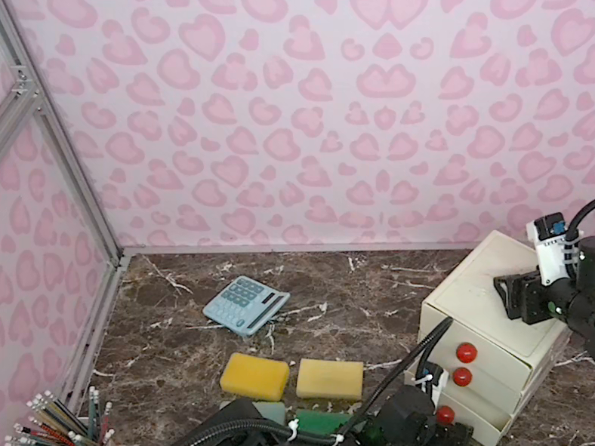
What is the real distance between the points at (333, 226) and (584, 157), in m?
0.527
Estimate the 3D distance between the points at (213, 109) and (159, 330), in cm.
43.2
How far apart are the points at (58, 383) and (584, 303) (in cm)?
94.3
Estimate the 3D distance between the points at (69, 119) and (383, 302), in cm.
67.6
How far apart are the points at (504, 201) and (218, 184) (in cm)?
59.4
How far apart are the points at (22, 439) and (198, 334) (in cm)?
38.1
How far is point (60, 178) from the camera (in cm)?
107.7
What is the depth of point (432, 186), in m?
1.155
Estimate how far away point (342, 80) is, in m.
0.987
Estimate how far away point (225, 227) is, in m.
1.240
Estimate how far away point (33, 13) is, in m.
0.889
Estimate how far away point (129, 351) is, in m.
1.073
